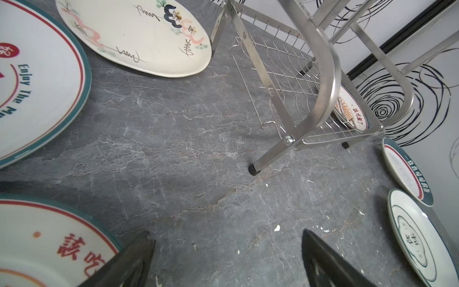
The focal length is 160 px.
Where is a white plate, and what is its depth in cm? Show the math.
Position in the image: (147, 35)
Edges: (80, 38), (208, 38)
Size in the image = 208 - 80 = 128 px
True size ≈ 18.5 cm
Distance from the camera = focal length · true size / size in the image = 160 · 18.5 / 128 = 23.1 cm
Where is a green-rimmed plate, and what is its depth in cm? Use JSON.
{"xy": [418, 237], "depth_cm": 36.5}
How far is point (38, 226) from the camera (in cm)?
11.0
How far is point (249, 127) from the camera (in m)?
0.274
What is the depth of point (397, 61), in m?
0.640
